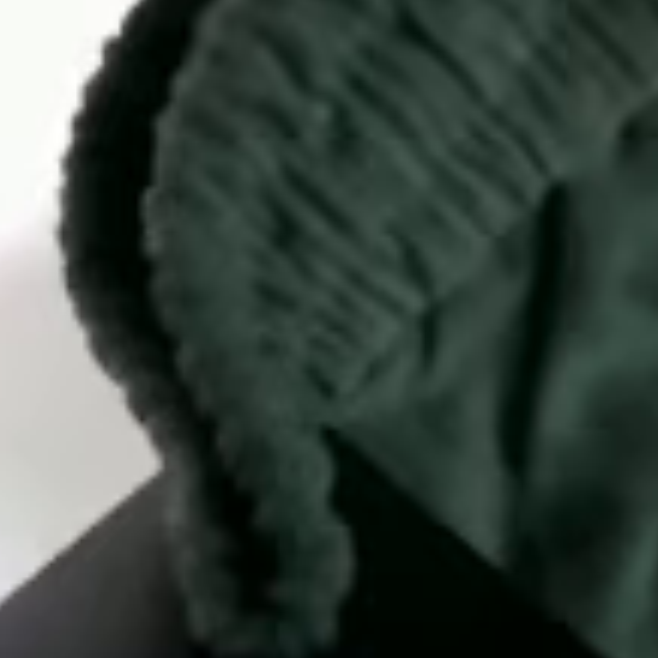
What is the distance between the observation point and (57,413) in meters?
0.158

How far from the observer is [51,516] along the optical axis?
0.164 metres

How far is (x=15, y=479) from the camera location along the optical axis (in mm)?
159

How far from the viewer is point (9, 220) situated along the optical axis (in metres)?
0.144

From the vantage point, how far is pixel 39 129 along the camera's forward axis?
0.141 metres

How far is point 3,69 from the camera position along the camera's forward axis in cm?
13.6

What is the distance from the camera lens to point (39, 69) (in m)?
0.138

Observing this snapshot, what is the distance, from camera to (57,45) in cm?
13.8
